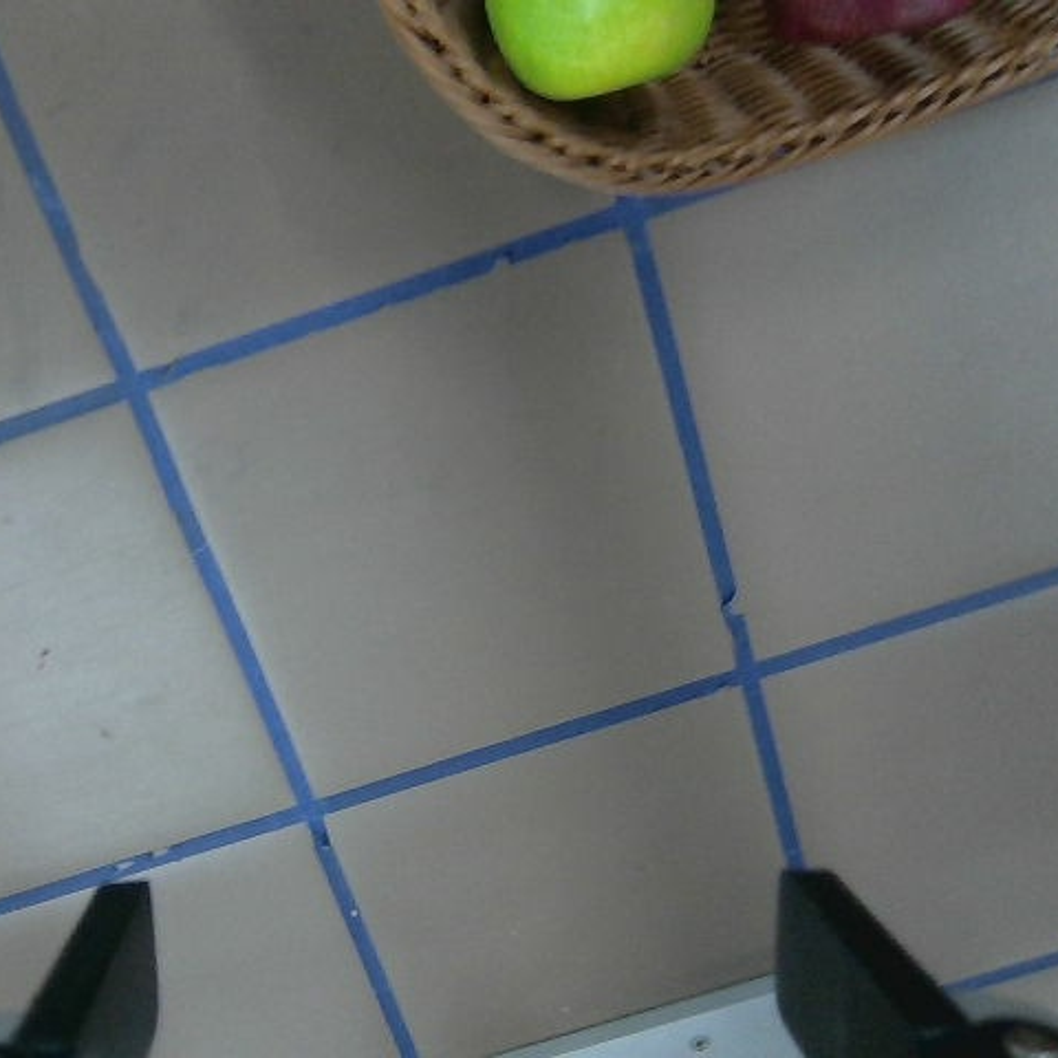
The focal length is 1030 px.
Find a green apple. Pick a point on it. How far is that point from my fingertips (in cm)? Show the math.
Where the fingertips would meet: at (459, 898), depth ≈ 16.0 cm
Green apple: at (571, 49), depth ≈ 35.3 cm
Forward = object depth - fingertip depth = 35.3 - 16.0 = 19.3 cm
Right of the fingertips ≈ 5.3 cm
Down from the fingertips ≈ -22.3 cm
Distance = sqrt(forward^2 + right^2 + down^2) = sqrt(19.3^2 + 5.3^2 + (-22.3)^2) = 30.0 cm
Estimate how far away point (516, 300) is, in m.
0.46
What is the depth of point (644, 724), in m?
0.53
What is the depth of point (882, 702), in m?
0.53
